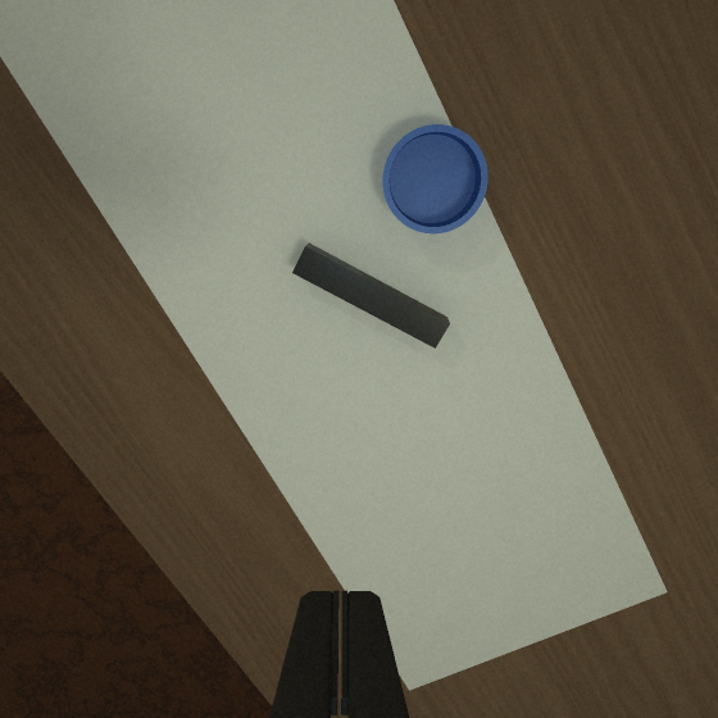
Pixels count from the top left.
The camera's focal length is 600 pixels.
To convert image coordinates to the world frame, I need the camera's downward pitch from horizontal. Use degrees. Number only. 72
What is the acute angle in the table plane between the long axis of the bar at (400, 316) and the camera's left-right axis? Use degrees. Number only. 28
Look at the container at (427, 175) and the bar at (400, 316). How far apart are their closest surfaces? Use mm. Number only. 44
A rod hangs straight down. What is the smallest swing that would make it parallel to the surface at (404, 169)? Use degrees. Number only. 90
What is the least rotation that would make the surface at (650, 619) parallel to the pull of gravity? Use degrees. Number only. 90
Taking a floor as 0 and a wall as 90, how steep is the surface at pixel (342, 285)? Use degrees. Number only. 0
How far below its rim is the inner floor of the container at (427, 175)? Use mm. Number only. 22
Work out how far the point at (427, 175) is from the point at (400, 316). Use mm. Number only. 95
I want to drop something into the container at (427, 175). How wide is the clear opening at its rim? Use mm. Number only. 57
